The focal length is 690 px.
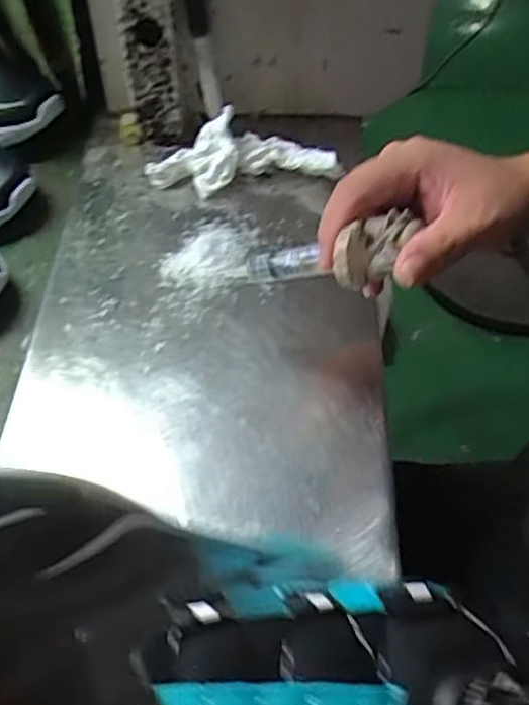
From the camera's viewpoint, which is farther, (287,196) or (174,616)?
(287,196)

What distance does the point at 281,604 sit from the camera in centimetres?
17.0

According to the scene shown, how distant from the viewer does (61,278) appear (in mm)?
486

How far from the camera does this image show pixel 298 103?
568 millimetres

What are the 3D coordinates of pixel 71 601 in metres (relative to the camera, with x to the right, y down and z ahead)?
(-0.042, 0.054, 0.145)

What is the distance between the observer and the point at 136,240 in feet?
1.66

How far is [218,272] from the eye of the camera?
0.49 m

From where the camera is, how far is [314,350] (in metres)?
0.46

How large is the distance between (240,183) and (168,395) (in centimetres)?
19.7

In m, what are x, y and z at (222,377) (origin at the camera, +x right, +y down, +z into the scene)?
(-0.027, 0.016, 0.440)

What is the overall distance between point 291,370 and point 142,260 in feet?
0.46

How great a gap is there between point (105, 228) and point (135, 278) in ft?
0.19

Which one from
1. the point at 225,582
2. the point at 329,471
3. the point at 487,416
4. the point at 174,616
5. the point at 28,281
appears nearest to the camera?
the point at 174,616

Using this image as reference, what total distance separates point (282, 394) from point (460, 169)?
16.8 cm

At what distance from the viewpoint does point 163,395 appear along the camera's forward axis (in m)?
0.43

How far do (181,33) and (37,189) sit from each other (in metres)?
0.16

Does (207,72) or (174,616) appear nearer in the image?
(174,616)

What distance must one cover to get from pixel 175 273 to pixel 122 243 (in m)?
0.05

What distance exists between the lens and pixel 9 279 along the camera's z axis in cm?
49.5

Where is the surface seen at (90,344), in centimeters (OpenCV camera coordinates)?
(-11.5, -0.5, 45.3)

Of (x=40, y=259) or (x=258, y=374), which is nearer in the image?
(x=258, y=374)

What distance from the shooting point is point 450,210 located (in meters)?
0.35

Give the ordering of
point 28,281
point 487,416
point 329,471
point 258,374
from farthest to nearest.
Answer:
1. point 487,416
2. point 28,281
3. point 258,374
4. point 329,471
